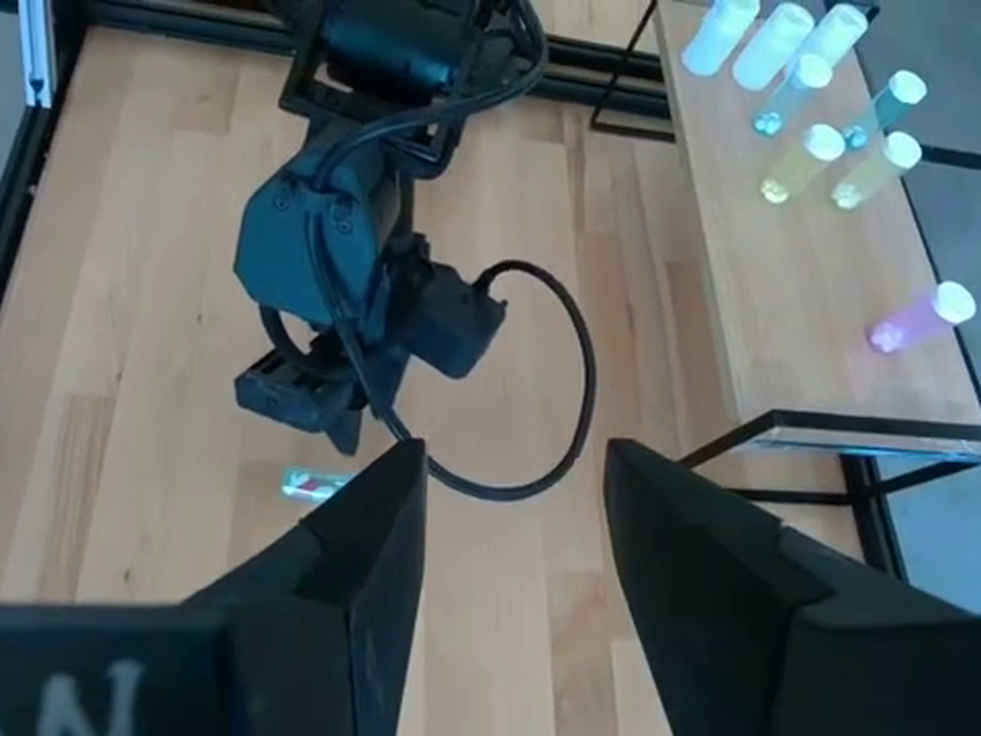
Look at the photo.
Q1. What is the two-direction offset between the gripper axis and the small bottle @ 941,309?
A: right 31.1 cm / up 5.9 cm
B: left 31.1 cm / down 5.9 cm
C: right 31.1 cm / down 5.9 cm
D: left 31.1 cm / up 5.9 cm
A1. C

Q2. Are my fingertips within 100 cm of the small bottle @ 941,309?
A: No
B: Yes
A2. B

